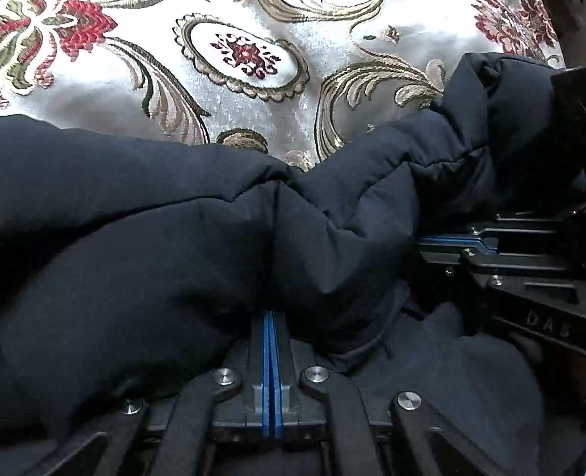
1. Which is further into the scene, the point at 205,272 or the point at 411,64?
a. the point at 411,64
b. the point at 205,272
a
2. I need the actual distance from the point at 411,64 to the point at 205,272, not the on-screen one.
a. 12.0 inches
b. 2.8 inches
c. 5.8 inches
c
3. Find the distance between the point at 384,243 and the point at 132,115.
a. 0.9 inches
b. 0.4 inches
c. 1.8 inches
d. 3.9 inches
d
